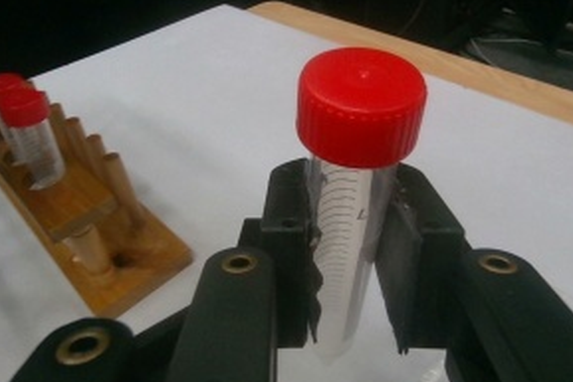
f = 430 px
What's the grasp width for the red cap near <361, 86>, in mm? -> 18 millimetres.
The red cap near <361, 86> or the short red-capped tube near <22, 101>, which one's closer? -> The red cap.
